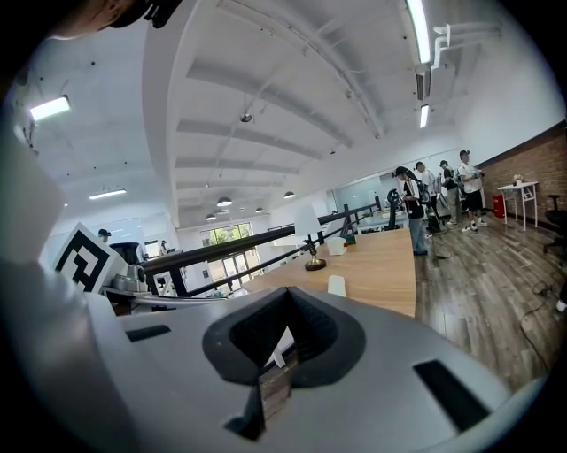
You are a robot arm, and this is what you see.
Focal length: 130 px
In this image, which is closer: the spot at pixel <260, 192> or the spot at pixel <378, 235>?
The spot at pixel <378, 235>
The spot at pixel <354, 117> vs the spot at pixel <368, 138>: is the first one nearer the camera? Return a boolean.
True
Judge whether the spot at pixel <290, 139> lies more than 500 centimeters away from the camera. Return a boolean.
False
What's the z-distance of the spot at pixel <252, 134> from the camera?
Around 347 centimeters
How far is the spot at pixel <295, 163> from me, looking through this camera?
Around 573 centimeters
